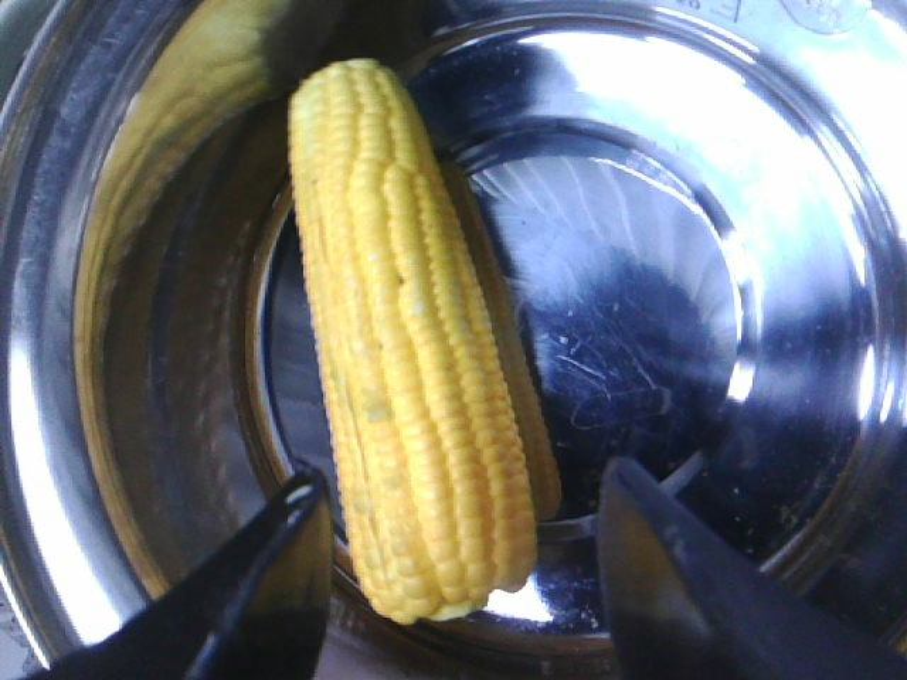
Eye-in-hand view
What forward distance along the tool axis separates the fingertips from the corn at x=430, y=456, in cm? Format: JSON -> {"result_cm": 4.6}
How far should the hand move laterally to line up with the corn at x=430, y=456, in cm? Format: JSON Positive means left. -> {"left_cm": 0.7}
